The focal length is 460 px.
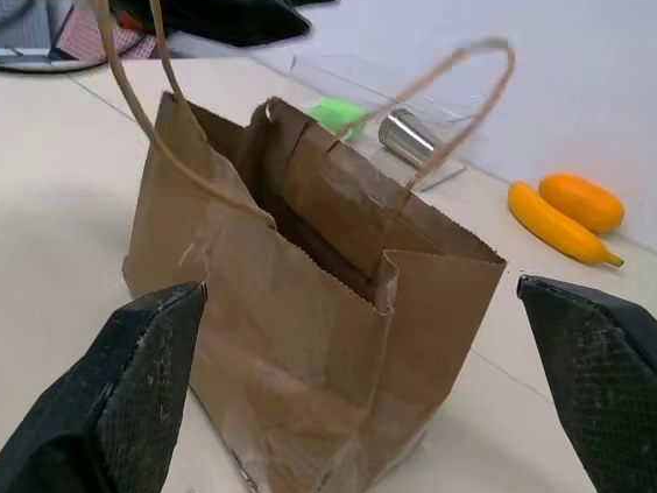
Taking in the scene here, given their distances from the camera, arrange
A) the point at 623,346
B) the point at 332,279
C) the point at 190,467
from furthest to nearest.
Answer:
the point at 190,467
the point at 332,279
the point at 623,346

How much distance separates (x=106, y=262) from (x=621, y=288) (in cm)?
51.1

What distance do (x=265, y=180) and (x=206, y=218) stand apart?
7.2cm

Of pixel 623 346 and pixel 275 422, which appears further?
pixel 275 422

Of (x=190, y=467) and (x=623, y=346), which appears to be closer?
(x=623, y=346)

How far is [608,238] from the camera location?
618 mm

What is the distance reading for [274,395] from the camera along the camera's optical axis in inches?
7.56

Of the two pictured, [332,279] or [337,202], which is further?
[337,202]

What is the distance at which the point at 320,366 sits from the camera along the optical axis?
0.565ft

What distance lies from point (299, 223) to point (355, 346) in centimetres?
11.3

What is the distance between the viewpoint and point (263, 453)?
205 mm

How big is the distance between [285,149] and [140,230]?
9.5 cm

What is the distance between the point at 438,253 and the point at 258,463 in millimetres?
126

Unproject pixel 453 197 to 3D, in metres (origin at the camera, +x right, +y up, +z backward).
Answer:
(0.161, 0.063, -0.597)

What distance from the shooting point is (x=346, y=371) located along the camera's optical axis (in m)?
0.166

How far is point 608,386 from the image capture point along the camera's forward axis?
0.072 m

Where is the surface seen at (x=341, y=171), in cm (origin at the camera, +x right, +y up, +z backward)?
(0.7, 3.7, -23.0)

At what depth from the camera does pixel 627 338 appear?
6.9 centimetres

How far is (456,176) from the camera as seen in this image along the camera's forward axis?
658 millimetres

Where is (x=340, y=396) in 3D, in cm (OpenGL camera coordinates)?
(0.5, -5.7, -17.3)

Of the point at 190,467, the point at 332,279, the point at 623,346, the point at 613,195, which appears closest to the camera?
the point at 623,346

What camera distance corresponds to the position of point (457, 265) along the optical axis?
0.537 feet

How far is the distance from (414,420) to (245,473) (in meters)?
0.088
